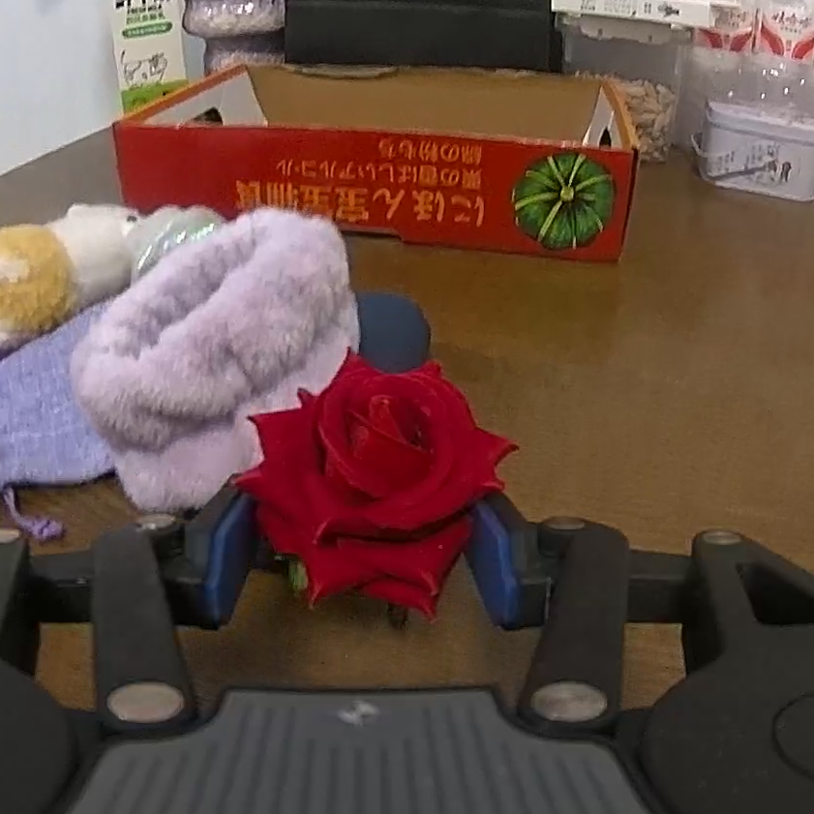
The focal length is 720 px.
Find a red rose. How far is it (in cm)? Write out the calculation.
Pixel: (367, 481)
Edge pixels: (307, 580), (425, 366)
Apparent span = √((425 − 307)² + (580 − 366)²) = 244 px
Physical span ≈ 4.5 cm
Depth = focal length × physical span / apparent span = 720 × 4.5 / 244 = 13.3 cm
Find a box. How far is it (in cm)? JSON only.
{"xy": [464, 158], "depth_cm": 39.4}
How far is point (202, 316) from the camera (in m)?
0.191
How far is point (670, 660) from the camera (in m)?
0.175
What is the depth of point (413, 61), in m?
0.616
